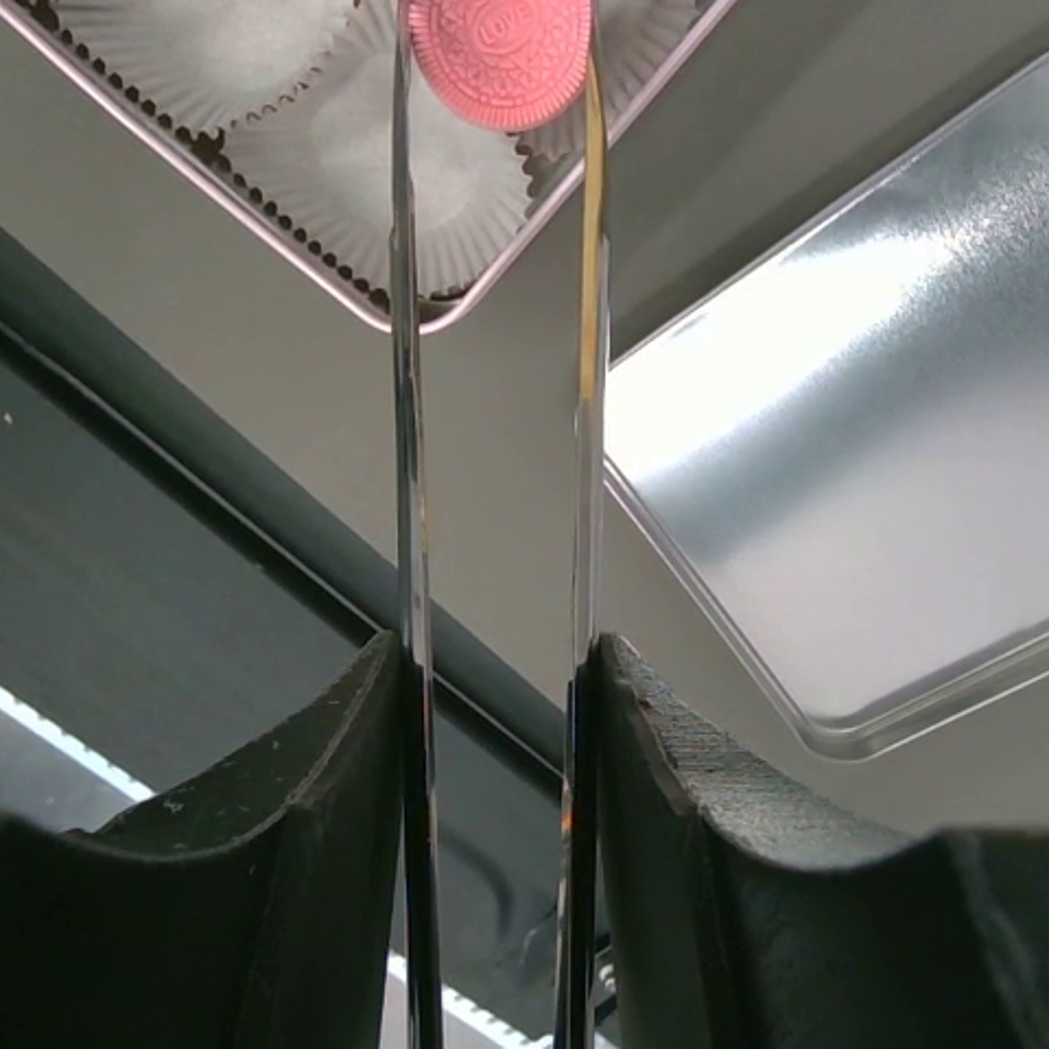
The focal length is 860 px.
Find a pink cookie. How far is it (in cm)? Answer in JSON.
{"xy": [503, 64], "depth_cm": 19.6}
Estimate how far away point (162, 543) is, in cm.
31.1
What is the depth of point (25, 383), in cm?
28.9
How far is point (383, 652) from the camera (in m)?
0.128
